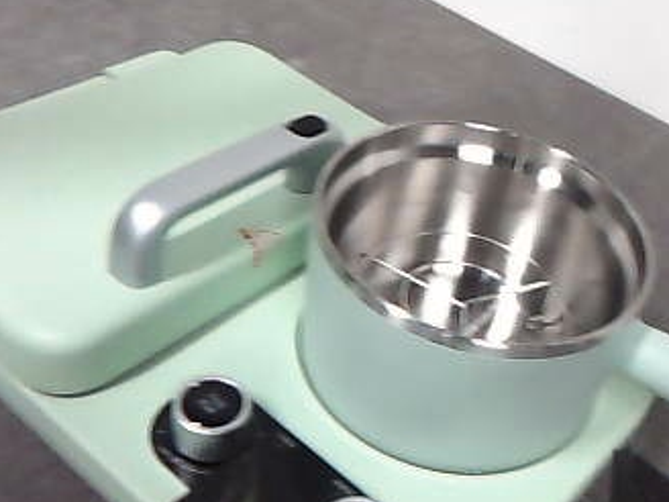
At what distance from the camera does the surface at (561, 274) appear (centimeters)? Roughly is fine.

45 centimetres

What's the range from the camera to the surface at (168, 354) (centimeters)? Roughly is fine.

44 centimetres

How far off is the surface at (500, 468) from the surface at (168, 354) (centimeters)? Roughly is fine.

16 centimetres

Give me the range from the camera to the surface at (82, 180). I need it in centimeters. Roughly is fine.

48 centimetres

